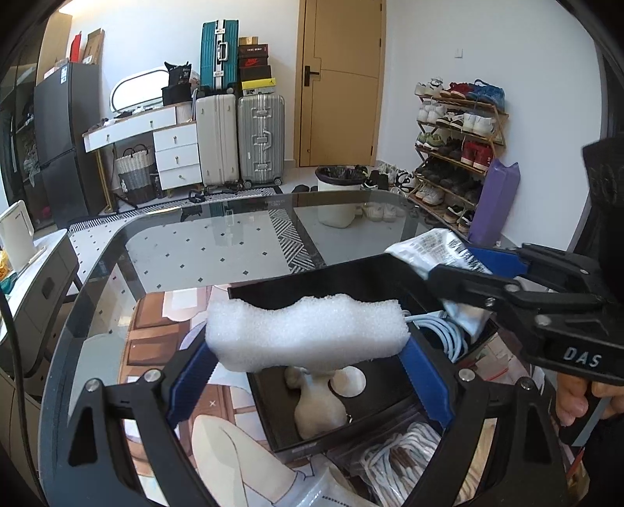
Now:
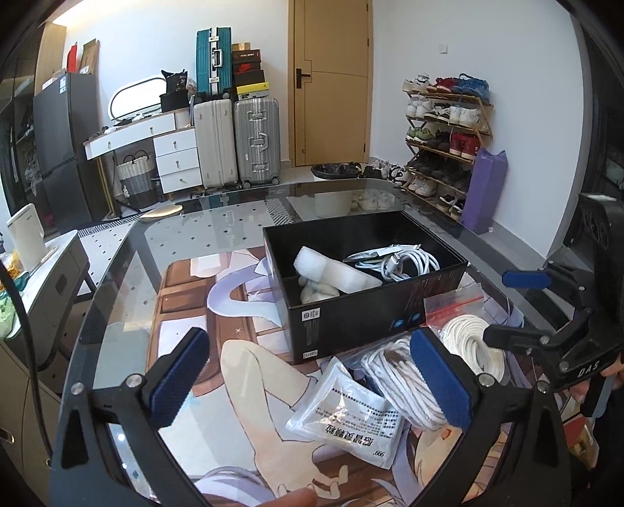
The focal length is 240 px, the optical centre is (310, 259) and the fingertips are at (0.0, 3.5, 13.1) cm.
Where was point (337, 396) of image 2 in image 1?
[327, 502]
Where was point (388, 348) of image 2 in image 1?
[395, 445]
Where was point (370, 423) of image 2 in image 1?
out of view
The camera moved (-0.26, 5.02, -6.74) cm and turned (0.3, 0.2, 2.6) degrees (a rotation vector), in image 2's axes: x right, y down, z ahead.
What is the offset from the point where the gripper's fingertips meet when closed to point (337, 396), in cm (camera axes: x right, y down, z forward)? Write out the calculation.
Match in image 1: (327, 502)
Lens distortion: too large to triangulate
Depth ≈ 15.7 cm
Right of the camera ≈ 2.0 cm
Down from the camera ≈ 10.2 cm
From the fingertips = (right, down, depth) - fingertips = (2.0, 10.2, 15.7) - (0.0, 3.5, 13.1) = (2.0, 6.7, 2.6) cm
Between the fingers? no
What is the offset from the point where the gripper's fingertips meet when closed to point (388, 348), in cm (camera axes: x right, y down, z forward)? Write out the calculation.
Match in image 1: (395, 445)
Lens distortion: too large to triangulate
Depth ≈ 18.5 cm
Right of the camera ≈ 6.6 cm
Down from the camera ≈ 7.5 cm
From the fingertips = (right, down, depth) - fingertips = (6.6, 7.5, 18.5) - (0.0, 3.5, 13.1) = (6.6, 4.0, 5.4) cm
Between the fingers? no
